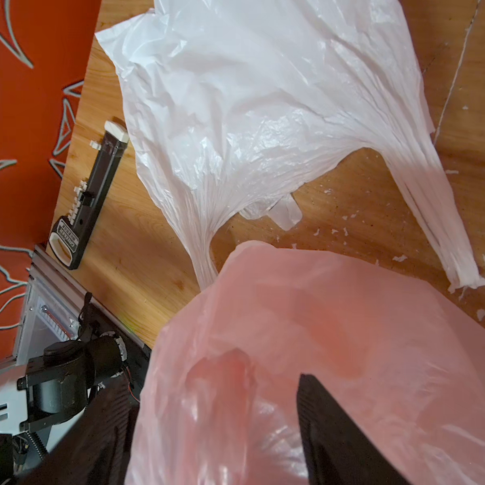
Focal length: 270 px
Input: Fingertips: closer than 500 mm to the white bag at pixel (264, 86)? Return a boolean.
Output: True
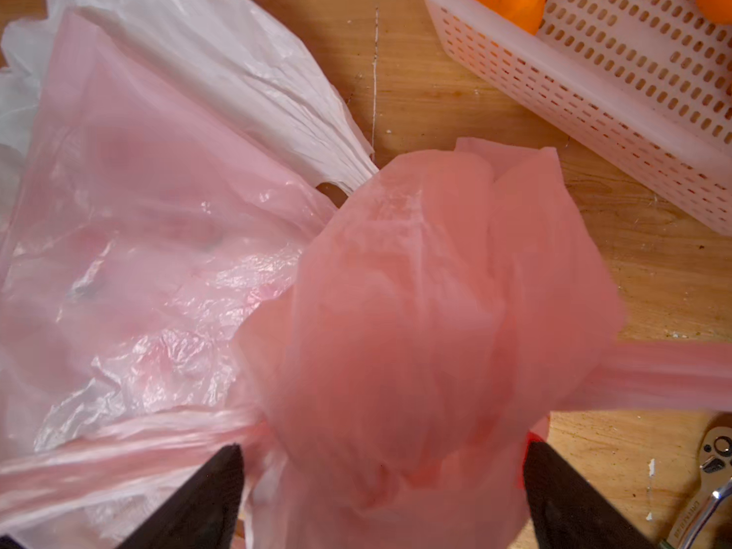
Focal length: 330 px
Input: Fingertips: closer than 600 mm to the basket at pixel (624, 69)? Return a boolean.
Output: True
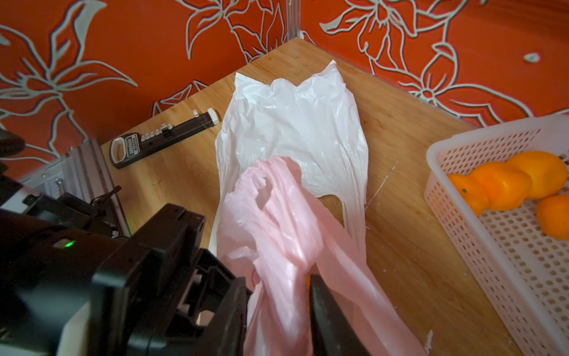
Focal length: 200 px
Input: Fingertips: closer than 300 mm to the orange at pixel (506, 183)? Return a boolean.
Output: False
